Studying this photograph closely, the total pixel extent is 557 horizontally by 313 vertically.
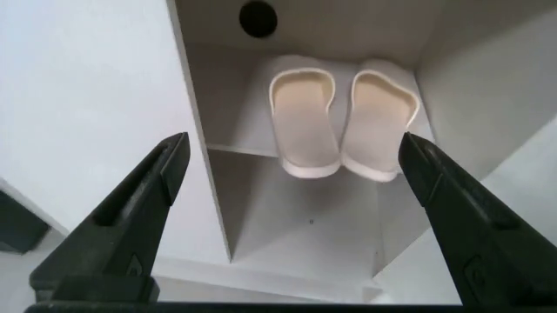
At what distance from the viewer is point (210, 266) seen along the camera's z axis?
0.500 metres

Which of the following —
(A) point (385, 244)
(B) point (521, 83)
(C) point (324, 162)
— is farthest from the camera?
(A) point (385, 244)

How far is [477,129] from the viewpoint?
27.8 centimetres

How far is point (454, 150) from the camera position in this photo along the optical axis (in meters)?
0.312

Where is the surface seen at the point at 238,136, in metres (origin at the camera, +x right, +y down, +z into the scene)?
(-0.048, -0.023, 0.351)

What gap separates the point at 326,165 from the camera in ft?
1.038

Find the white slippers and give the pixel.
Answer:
(372,130)

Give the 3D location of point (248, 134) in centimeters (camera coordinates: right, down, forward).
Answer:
(-3.6, -2.7, 35.5)

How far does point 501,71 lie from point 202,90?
338 millimetres

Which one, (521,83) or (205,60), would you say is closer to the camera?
(521,83)

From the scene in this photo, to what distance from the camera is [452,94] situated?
0.334 meters

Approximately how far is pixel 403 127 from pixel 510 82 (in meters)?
0.119

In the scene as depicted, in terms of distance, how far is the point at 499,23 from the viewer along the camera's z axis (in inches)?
10.65

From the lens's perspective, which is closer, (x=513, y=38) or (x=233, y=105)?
(x=513, y=38)

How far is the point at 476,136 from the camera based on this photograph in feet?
0.907

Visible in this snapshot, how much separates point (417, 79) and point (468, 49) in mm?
123

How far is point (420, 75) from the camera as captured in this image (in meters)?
0.430

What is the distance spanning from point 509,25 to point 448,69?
0.314 feet
